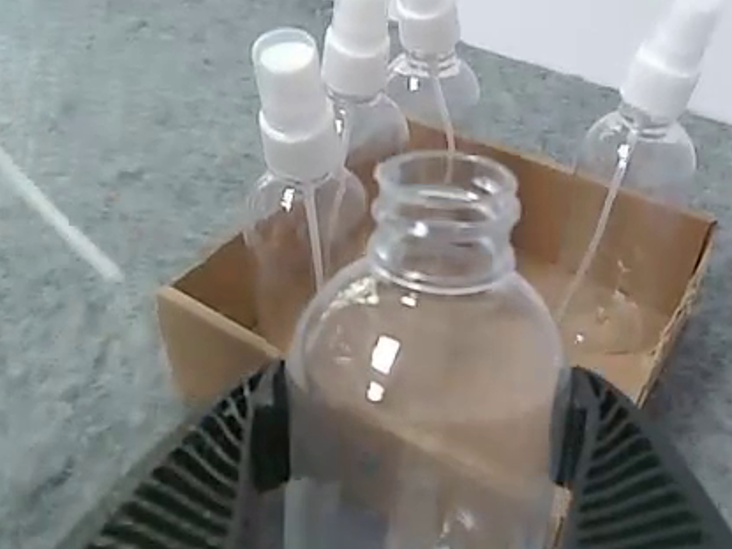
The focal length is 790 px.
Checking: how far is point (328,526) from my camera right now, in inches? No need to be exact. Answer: 5
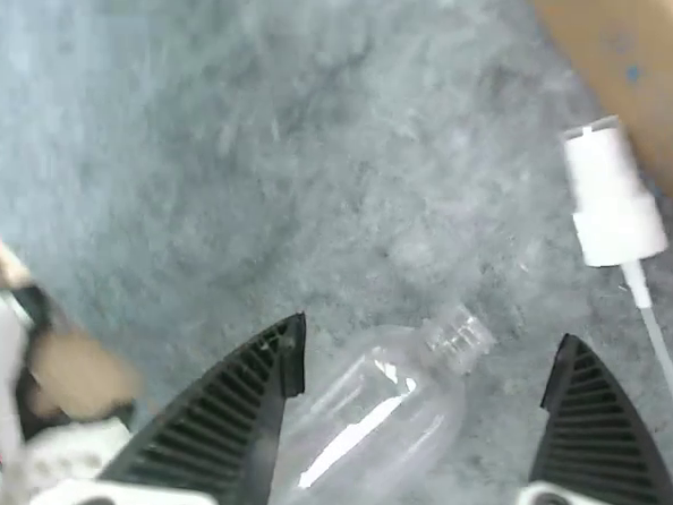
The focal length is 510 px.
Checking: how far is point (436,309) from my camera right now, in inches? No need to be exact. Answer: 7
